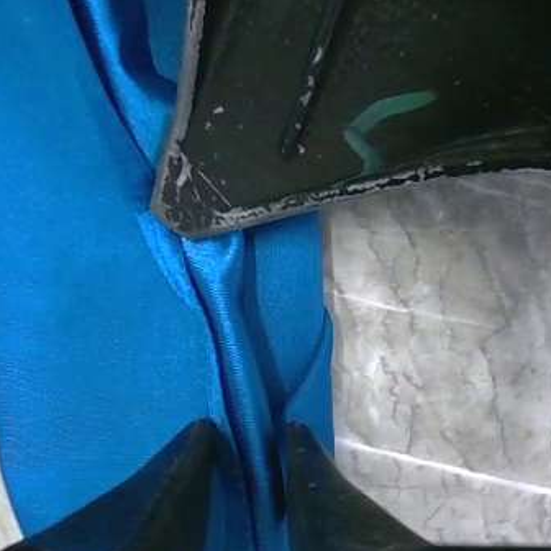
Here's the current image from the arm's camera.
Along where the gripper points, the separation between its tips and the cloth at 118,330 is 1.0 in.
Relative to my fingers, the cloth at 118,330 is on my left.
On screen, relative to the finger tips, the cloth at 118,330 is higher.
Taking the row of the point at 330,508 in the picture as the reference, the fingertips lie above it.
